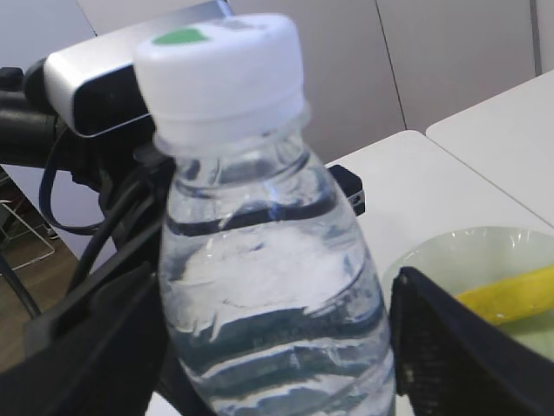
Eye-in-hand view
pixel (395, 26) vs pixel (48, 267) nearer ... pixel (395, 26)
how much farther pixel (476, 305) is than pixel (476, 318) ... 334 millimeters
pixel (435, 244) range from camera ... 484 millimeters
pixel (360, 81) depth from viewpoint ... 1375 millimeters
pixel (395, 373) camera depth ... 115 millimeters
